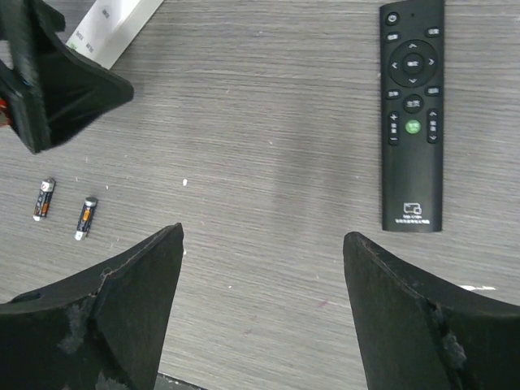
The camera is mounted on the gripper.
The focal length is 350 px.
> Please provide the camera-relative position of the black remote as an (x, y, z) triple in metres, using the convention x right, y down, z forward.
(0.091, -0.115, 0.223)
> How far is the battery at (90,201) from the closed-fingertip point along each camera axis (x right, y down, z forward)? Report x, y, z in metres, measured from the fingertips.
(-0.160, -0.012, 0.171)
